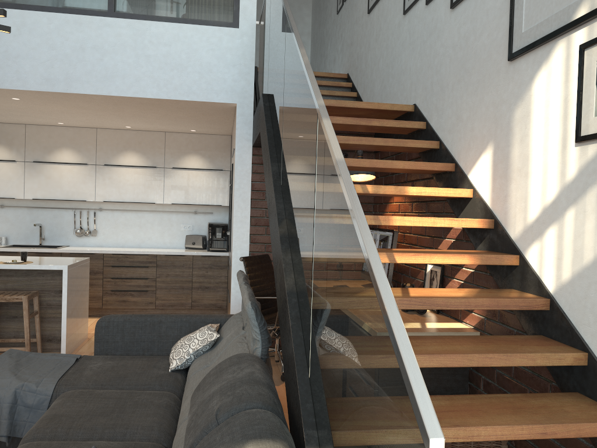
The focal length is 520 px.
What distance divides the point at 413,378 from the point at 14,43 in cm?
493

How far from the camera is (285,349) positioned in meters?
2.12

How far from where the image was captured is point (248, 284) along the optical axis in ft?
9.43

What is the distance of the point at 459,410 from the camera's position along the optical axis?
1.87 meters

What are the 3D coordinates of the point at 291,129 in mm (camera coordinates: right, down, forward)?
(-35, -453, 2475)

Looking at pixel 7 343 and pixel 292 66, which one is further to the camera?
pixel 7 343

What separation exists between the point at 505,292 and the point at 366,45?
3749mm

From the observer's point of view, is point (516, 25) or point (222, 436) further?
point (516, 25)

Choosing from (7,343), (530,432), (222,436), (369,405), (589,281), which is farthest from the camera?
(7,343)

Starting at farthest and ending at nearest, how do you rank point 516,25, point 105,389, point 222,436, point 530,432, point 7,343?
point 7,343 → point 105,389 → point 516,25 → point 530,432 → point 222,436

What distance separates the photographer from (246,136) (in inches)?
192

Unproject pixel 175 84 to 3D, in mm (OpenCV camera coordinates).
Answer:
(-1138, -1288, 4770)

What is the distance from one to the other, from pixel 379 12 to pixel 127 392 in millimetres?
4121

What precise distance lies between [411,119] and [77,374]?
9.72 feet

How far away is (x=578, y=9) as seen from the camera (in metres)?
2.17

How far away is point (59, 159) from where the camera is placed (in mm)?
6597

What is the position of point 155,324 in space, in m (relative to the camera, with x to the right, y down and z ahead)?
(-0.97, 0.68, 3.52)

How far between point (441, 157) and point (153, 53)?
9.29 feet

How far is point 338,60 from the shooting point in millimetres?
6818

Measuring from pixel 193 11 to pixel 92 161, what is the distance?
2753mm

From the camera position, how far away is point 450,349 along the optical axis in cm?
205

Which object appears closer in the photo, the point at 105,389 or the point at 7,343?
the point at 105,389

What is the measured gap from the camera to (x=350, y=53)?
6.16 meters
